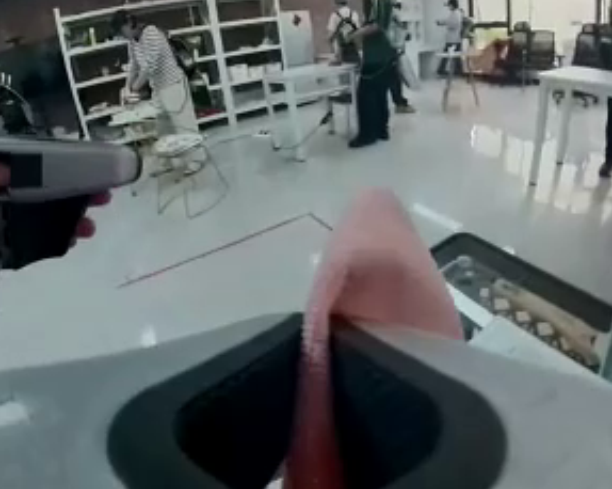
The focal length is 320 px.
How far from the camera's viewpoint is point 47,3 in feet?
8.52

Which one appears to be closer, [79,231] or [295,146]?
[79,231]

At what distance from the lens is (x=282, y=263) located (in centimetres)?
172.5

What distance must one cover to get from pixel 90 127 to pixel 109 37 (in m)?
1.18

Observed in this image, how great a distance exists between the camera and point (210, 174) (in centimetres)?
279.6

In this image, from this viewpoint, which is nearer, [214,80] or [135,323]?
[135,323]

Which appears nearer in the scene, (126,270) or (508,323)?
(508,323)

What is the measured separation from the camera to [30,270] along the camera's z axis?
6.101 feet

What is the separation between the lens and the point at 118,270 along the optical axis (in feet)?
5.94

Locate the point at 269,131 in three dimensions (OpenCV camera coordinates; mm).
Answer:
(-438, -1305, 3582)

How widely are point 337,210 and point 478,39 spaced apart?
15.646 feet

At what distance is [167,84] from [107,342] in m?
2.21

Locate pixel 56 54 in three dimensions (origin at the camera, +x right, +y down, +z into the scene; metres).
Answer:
(-3.176, -2.123, 2.946)

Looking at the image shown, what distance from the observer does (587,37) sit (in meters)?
2.79

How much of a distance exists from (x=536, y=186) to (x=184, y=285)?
7.486 ft

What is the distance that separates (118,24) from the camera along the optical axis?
7.292 ft

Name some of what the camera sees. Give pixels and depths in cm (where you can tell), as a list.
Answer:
- bench [608, 88]: 118.7 cm
- cloth [374, 257]

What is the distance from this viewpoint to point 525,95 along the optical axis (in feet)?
11.66
